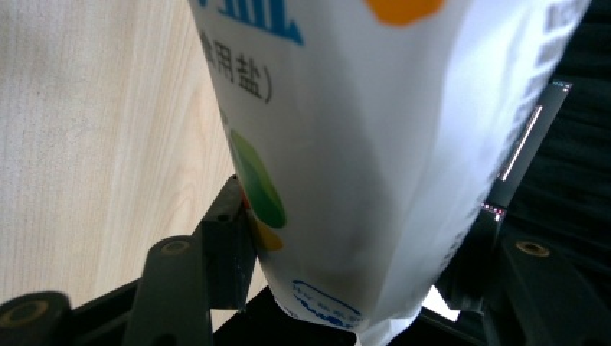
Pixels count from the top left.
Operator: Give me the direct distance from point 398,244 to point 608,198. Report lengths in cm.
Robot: 187.9 centimetres
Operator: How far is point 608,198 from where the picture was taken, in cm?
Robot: 138.1 centimetres
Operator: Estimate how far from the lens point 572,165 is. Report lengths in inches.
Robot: 54.7 inches
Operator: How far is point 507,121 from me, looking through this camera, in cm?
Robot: 5.0 centimetres
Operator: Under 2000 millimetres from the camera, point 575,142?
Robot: Yes
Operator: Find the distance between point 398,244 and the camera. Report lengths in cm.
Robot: 6.2 centimetres
